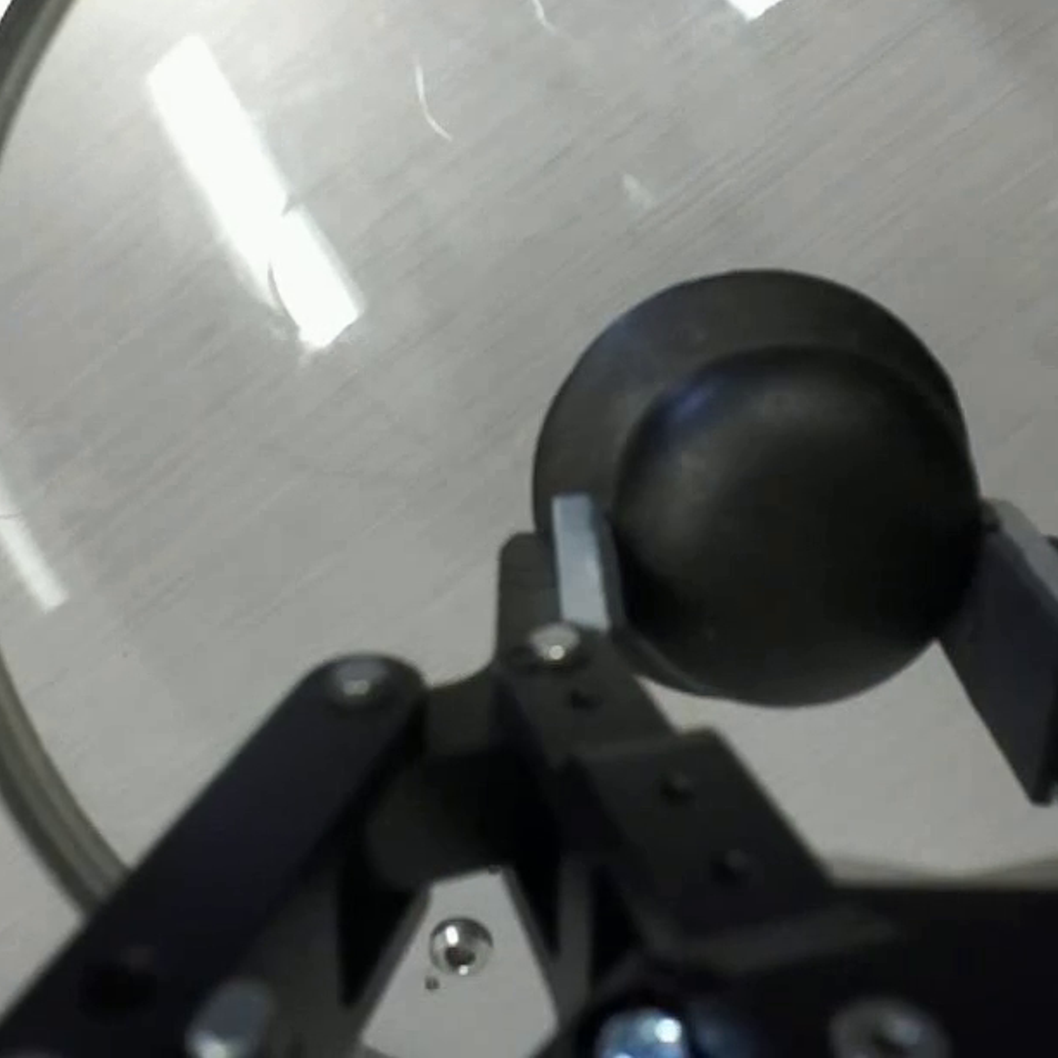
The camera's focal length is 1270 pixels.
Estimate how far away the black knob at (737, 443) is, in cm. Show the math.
Real span ≈ 5.8 cm
Edges: (639, 306), (898, 668)
Span in the image = sqrt((898 - 639)^2 + (668 - 306)^2) = 445 px
Distance from the camera = focal length * real span / span in the image = 1270 * 5.8 / 445 = 16.6 cm
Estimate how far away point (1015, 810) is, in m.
0.433
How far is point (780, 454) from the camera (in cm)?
15.6
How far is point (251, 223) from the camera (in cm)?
39.4
